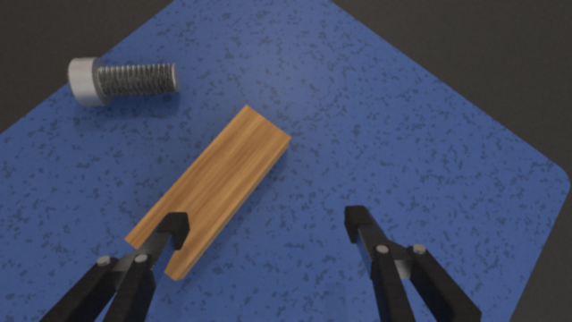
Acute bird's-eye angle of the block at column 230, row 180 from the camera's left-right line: 54°
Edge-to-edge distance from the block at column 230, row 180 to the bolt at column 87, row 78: 0.04 m
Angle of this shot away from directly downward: 18°
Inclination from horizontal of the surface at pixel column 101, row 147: 0°
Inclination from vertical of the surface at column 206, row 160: 90°
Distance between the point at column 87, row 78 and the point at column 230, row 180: 0.11 m
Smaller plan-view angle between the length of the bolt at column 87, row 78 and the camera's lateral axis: 7°
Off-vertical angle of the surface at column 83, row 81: 59°
